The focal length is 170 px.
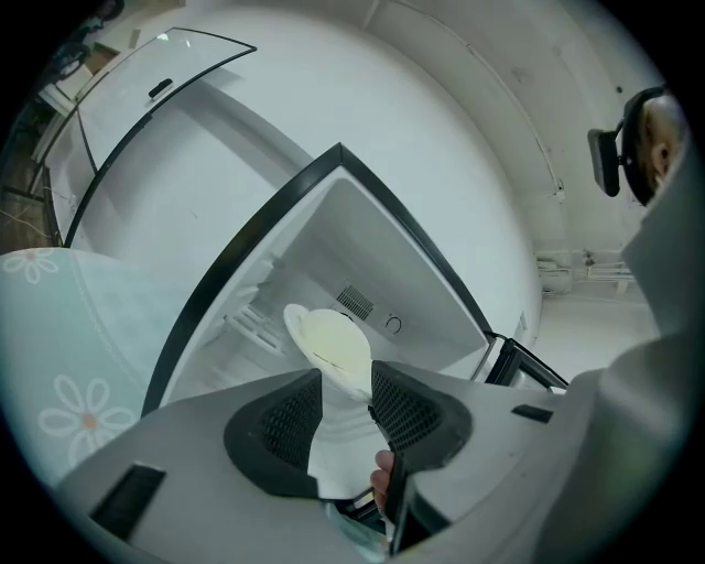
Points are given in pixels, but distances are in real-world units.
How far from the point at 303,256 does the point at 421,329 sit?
334 mm

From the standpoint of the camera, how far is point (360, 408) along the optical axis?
0.368 metres

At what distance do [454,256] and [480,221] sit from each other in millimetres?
417

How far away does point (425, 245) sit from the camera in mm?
186

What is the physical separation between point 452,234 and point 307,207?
3.076ft

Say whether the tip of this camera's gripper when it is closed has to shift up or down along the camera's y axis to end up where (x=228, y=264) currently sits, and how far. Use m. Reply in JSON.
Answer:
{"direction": "up", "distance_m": 0.068}

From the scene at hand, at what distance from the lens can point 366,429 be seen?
0.308m

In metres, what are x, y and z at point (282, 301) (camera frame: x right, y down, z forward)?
(-0.148, 0.041, 0.332)

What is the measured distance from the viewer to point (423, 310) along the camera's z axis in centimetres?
31.1

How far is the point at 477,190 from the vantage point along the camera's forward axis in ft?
3.079

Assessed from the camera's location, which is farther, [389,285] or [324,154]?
[389,285]

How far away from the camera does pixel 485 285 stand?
978 millimetres

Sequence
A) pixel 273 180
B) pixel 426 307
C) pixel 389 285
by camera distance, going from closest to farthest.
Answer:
1. pixel 426 307
2. pixel 389 285
3. pixel 273 180

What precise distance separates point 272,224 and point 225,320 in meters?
0.119

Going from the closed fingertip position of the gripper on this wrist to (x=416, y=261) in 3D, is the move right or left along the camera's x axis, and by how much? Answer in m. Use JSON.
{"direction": "right", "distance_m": 0.072}

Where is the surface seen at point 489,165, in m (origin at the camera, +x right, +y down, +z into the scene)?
(1.198, -1.020, 1.034)

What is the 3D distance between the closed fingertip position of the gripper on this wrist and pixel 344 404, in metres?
0.396

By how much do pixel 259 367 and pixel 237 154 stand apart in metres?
0.928

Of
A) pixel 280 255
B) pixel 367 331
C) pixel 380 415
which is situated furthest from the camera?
pixel 367 331

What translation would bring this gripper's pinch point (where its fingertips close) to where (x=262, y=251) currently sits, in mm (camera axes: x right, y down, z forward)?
(-89, -80, 27)

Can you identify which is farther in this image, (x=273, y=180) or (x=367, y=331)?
(x=273, y=180)

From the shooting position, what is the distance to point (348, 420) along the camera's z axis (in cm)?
36.0

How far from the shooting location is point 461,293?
0.692 feet

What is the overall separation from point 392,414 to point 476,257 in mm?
1170

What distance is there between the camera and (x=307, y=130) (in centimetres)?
55.7

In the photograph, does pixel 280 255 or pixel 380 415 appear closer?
pixel 380 415

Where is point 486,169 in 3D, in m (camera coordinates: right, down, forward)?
(1.109, -0.941, 1.004)
